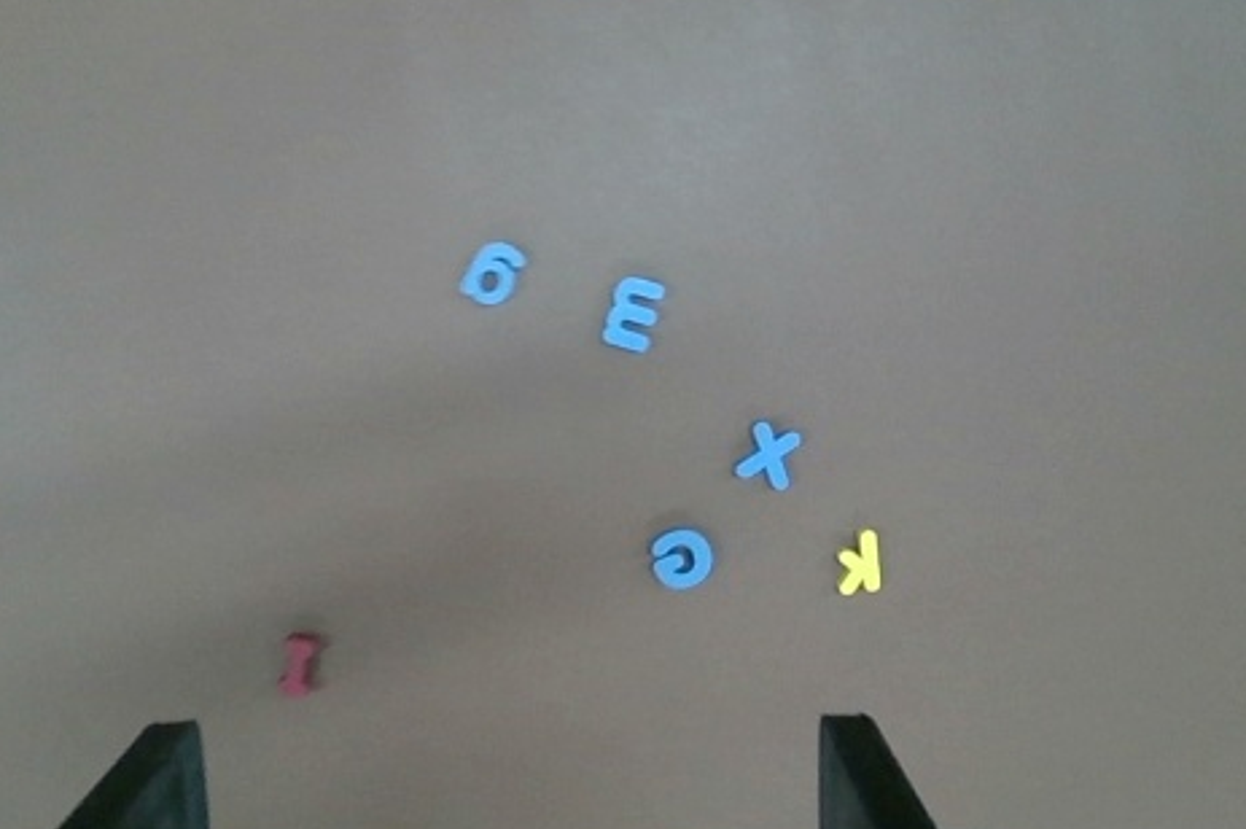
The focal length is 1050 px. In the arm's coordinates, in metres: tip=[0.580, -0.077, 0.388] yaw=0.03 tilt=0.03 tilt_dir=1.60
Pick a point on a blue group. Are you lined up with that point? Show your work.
Blue group: pixel (633, 316)
Where the gripper would land: (558, 398)
Gap right in the picture ≈ 0.040 m
Gap up in the picture ≈ 0.043 m
Picture right, in the arm's axes = (cos(yaw), sin(yaw)) = (cos(0.03), sin(0.03)) = (1.000, 0.030)
Picture up, in the arm's axes = (-sin(yaw), cos(yaw)) = (-0.030, 1.000)
Move = gap right * picture right + gap up * picture up = 0.040 * (1.000, 0.030) + 0.043 * (-0.030, 1.000) = (0.039, 0.044) m
Target = tip + move = (0.580, -0.077) + (0.039, 0.044) = (0.619, -0.033) m
Length of the move = sqrt(0.039^2 + 0.044^2) = 0.059 m
Lined up (within 0.02 m)? 0.059 >= 0.02, so no
